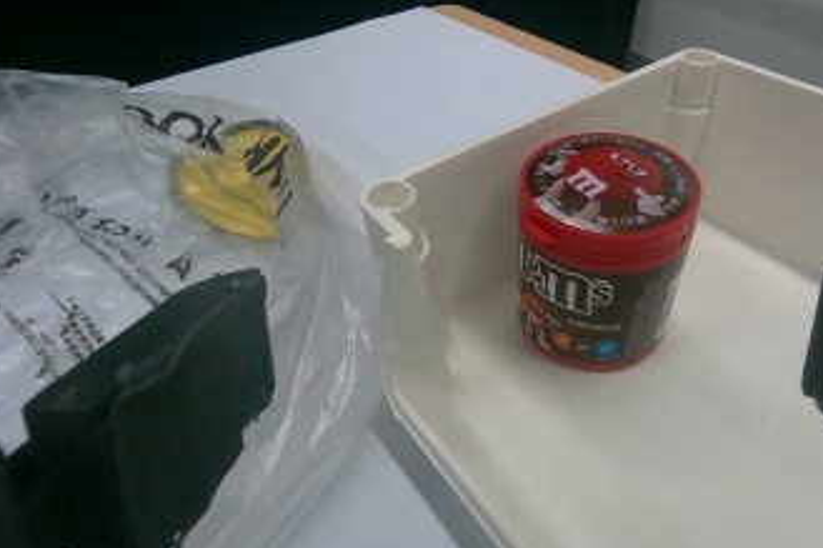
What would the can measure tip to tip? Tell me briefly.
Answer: I'd put the can at 9.2 cm.
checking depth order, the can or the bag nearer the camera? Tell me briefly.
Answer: Looks like the can.
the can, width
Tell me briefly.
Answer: Around 5.8 cm, I'd say.
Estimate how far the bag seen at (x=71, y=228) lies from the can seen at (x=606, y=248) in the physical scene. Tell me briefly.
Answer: 26.2 cm
